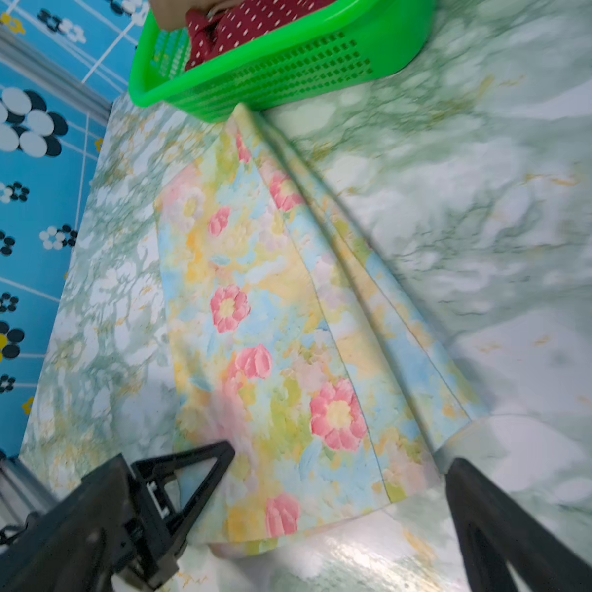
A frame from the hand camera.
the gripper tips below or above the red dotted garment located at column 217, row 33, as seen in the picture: Below.
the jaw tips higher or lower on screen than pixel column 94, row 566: Higher.
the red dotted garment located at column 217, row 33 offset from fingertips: 6.6 centimetres to the left, 15.6 centimetres up, 35.2 centimetres forward.
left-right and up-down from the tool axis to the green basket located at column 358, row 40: 5.9 centimetres to the right, 13.4 centimetres up.
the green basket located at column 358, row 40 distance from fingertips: 28.3 centimetres.
